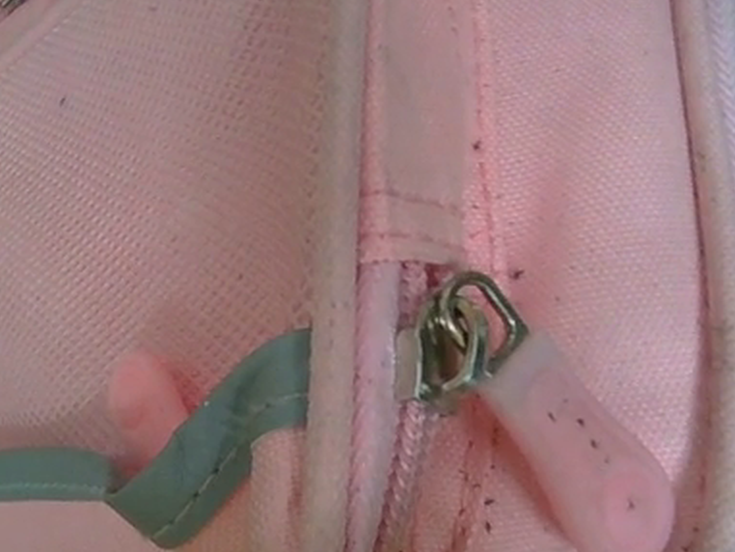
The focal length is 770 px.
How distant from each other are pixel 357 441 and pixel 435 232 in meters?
0.03

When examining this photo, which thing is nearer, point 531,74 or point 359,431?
point 359,431

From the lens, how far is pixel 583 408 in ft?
0.29

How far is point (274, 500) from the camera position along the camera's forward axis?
77mm

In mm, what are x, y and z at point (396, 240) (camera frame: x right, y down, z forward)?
(3, -4, 85)

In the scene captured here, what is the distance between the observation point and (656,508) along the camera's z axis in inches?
3.46

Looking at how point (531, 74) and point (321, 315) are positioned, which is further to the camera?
point (531, 74)

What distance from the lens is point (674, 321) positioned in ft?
0.31

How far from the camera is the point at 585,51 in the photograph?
0.10 metres

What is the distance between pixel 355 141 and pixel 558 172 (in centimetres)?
2.9

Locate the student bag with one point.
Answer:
(60, 263)

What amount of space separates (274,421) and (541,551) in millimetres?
36

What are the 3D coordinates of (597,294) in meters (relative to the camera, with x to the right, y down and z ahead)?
(0.027, 0.002, 0.095)

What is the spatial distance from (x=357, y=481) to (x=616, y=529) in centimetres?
3.1

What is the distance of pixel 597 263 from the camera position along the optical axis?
0.317ft

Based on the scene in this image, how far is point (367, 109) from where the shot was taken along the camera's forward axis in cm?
8.8

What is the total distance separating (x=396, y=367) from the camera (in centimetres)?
8.2
